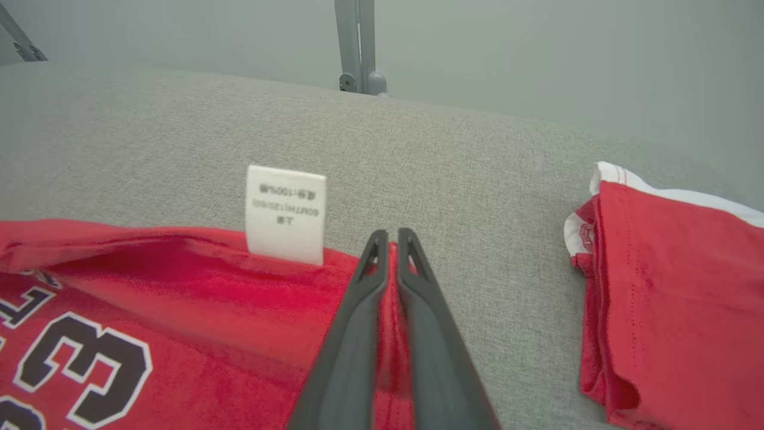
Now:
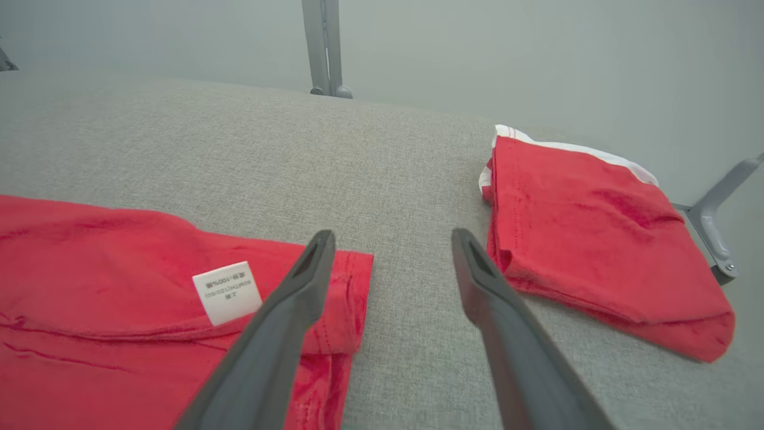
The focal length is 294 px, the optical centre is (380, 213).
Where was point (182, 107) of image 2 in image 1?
[190, 115]
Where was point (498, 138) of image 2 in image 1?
[602, 184]
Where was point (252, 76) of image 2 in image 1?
[274, 59]
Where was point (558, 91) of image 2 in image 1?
[637, 79]
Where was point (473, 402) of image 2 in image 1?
out of view
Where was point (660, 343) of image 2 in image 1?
out of view
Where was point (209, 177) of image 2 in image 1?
[218, 223]
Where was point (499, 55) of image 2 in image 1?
[568, 35]
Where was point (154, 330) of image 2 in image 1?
out of view
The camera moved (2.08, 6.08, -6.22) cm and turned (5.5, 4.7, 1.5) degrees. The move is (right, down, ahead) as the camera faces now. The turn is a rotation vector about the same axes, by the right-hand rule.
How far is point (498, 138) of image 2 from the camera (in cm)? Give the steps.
Same point in image 1: (602, 184)
Lens distortion: small
With the camera's turn undone = (602, 184) rotated by (-5.5, -4.7, -1.5) degrees = (565, 208)
Shift in y = 208 - 138 = 70 px
Pixels from centre = 208 - 213 = -5 px
Depth = (focal length · move down - pixels from centre · move ahead) / shift = (294 · 6.08 - (-5) · (-6.22)) / 70 = (1787.52 - 31.1) / 70 = 1756.42 / 70 = 25.1 cm
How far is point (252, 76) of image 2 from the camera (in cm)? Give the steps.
Same point in image 1: (274, 59)
Lens distortion: small
With the camera's turn undone = (274, 59) rotated by (-5.5, -4.7, -1.5) degrees = (248, 92)
Shift in y = 92 - 76 = 16 px
Pixels from centre = 92 - 213 = -121 px
Depth = (focal length · move down - pixels from centre · move ahead) / shift = (294 · 6.08 - (-121) · (-6.22)) / 16 = (1787.52 - 752.62) / 16 = 1034.9 / 16 = 64.7 cm
